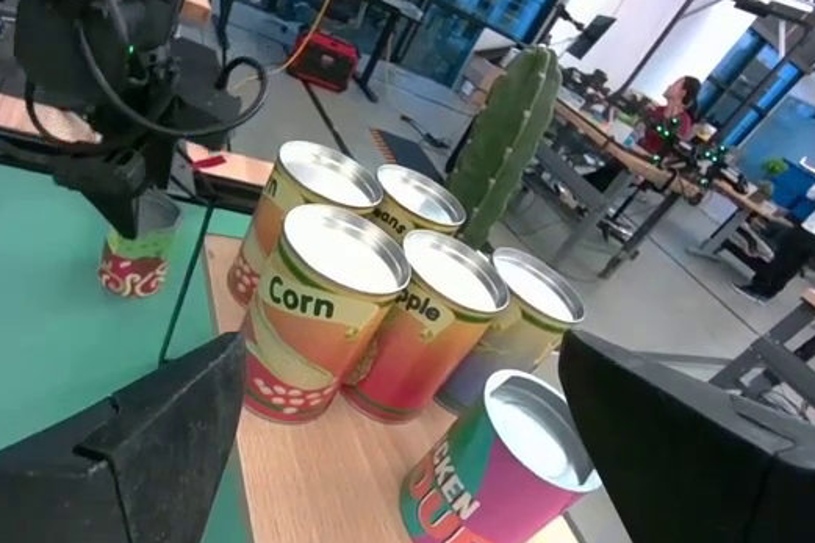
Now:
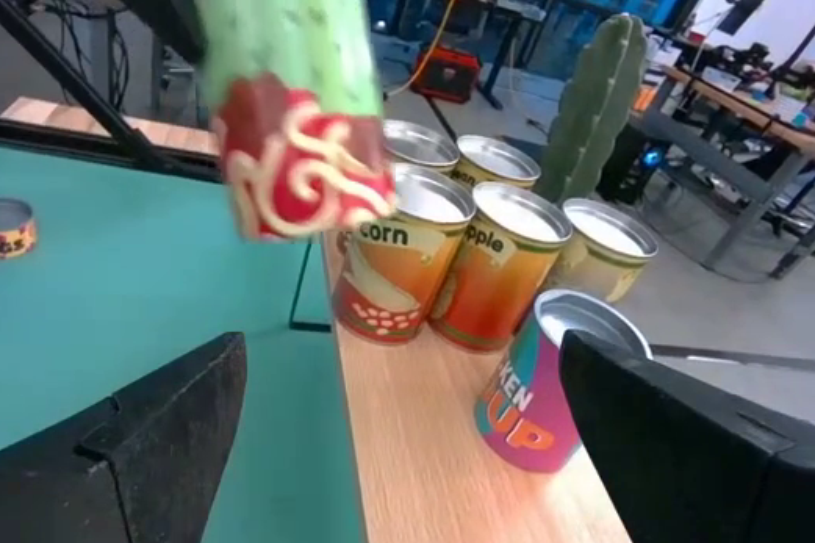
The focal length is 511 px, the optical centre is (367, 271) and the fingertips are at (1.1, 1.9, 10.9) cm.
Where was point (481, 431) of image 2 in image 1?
[409, 531]
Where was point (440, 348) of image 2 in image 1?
[353, 421]
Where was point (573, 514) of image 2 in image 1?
out of view
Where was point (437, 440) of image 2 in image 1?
out of view
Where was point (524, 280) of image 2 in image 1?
[456, 348]
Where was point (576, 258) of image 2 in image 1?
[508, 321]
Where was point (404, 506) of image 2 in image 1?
out of view
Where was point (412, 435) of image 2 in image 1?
out of view
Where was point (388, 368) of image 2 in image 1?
[296, 454]
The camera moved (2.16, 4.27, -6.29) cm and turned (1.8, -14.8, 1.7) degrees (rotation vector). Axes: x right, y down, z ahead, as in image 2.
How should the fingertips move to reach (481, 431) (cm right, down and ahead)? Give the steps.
Same point in image 1: (409, 531)
Lens distortion: small
Without the rotation = (409, 531) rotated by (-1.8, 14.8, -1.7) degrees = (559, 565)
Parallax in y = 565 - 431 = 134 px
Pixels from centre = 565 - 271 = 294 px
Depth = (focal length * move down - pixels from centre * move ahead) / parallax = (511 * 4.27 - 294 * (-6.29)) / 134 = (2181.97 - (-1849.26)) / 134 = 4031.23 / 134 = 30.1 cm
Right of the camera = (x - centre x) * depth / focal length = (481 - 367) * 30.1 / 511 = 6.7 cm
Down from the camera = (y - centre y) * depth / focal length = (431 - 271) * 30.1 / 511 = 9.4 cm
From the fingertips = (right, down, depth) - fingertips = (6.7, 9.4, 30.1) - (1.1, 1.9, 10.9) = (5.6, 7.5, 19.2) cm
Between the fingers? no
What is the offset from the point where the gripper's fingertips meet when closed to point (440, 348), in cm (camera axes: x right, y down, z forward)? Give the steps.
Same point in image 1: (353, 421)
Lens distortion: small
Without the rotation = (353, 421) rotated by (-1.8, 14.8, -1.7) degrees = (493, 442)
Parallax in y = 442 - 348 = 94 px
Pixels from centre = 442 - 271 = 171 px
Depth = (focal length * move down - pixels from centre * move ahead) / parallax = (511 * 4.27 - 171 * (-6.29)) / 94 = (2181.97 - (-1075.59)) / 94 = 3257.56 / 94 = 34.7 cm
Right of the camera = (x - centre x) * depth / focal length = (440 - 367) * 34.7 / 511 = 5.0 cm
Down from the camera = (y - centre y) * depth / focal length = (348 - 271) * 34.7 / 511 = 5.2 cm
From the fingertips = (right, down, depth) - fingertips = (5.0, 5.2, 34.7) - (1.1, 1.9, 10.9) = (3.9, 3.3, 23.8) cm
Between the fingers? no
